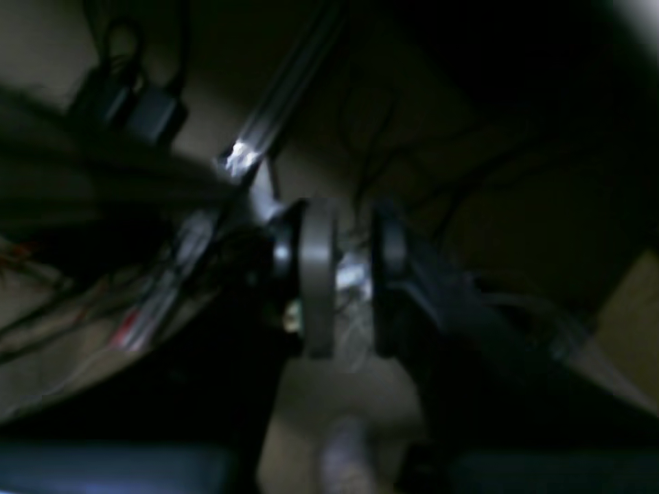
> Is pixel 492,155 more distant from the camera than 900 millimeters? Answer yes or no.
no
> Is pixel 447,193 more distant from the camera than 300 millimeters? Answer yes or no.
yes
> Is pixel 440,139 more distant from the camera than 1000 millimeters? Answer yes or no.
no
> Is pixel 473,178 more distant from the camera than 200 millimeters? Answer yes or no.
yes
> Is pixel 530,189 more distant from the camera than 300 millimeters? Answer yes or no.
yes
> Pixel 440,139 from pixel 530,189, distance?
The distance is about 17.2 centimeters.
